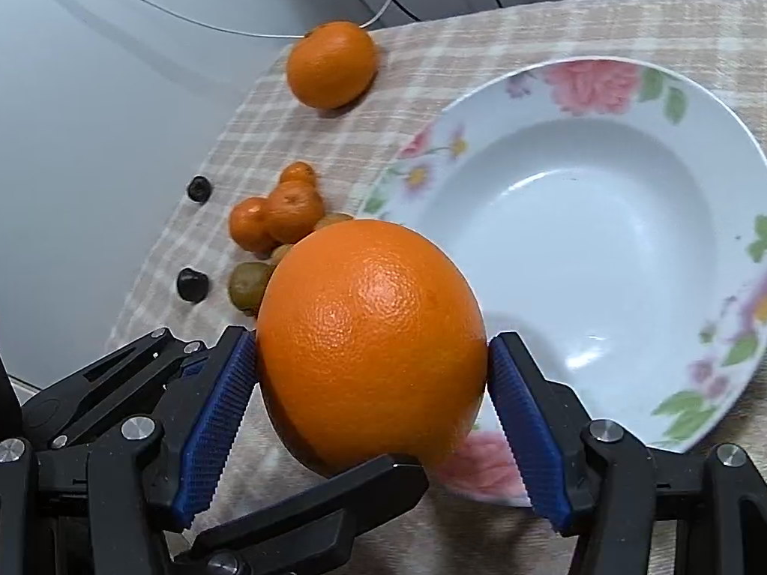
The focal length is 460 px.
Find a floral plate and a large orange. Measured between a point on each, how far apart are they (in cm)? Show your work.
Floral plate: at (762, 168), depth ≈ 10.8 cm
Large orange: at (372, 340), depth ≈ 10.0 cm
Gap across the image ≈ 13.3 cm
Depth gap = 10.8 − 10.0 = 0.8 cm
Distance = √(gap across the image² + depth gap²) = √(13.3² + 0.8²) = 13.3 cm
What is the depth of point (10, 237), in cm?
35.6
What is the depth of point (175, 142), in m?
0.463
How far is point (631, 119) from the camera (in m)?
0.163
